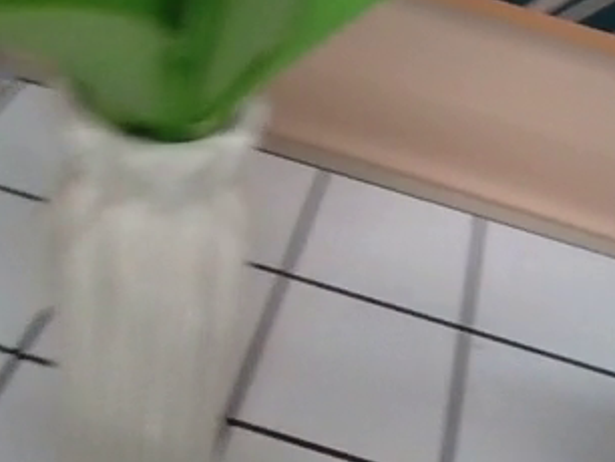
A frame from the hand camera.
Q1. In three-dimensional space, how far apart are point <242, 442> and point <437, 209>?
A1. 0.211 meters.

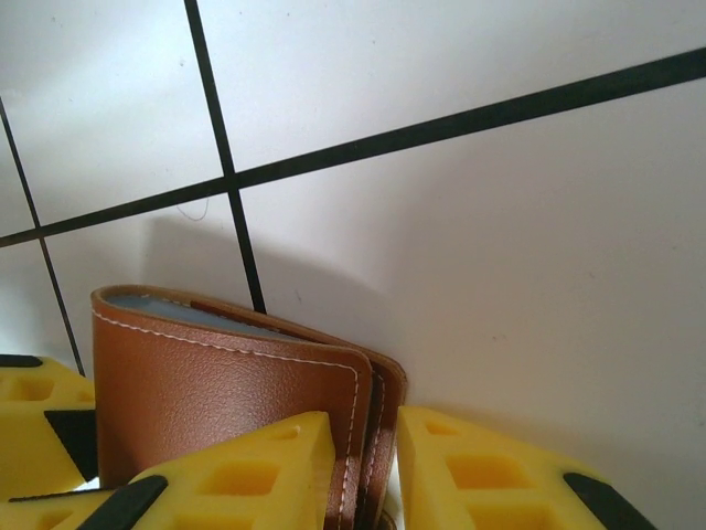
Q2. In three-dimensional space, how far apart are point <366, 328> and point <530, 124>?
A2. 0.051 meters.

